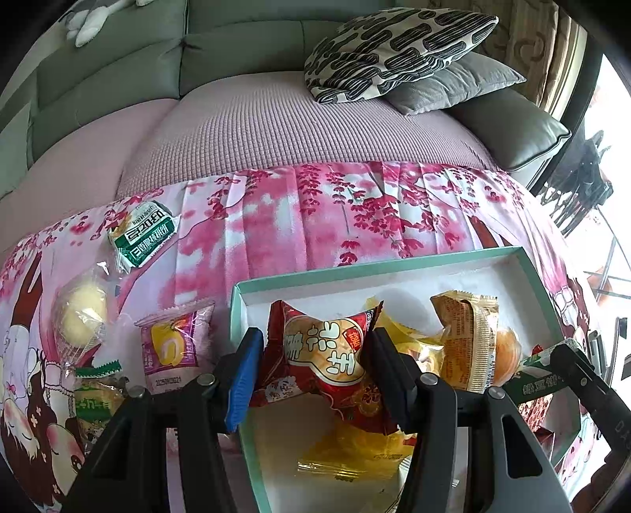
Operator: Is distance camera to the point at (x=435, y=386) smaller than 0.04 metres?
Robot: No
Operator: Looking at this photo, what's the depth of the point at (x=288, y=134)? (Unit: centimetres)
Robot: Around 30.3 centimetres.
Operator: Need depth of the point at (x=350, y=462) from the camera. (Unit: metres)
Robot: The depth is 0.095 metres.
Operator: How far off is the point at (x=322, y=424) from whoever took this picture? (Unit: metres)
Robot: 0.131 metres, roughly.
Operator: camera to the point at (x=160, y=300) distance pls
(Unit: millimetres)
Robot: Looks like 167 millimetres.
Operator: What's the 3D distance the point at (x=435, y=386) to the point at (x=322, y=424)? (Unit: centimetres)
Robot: It comes to 9.1 centimetres.
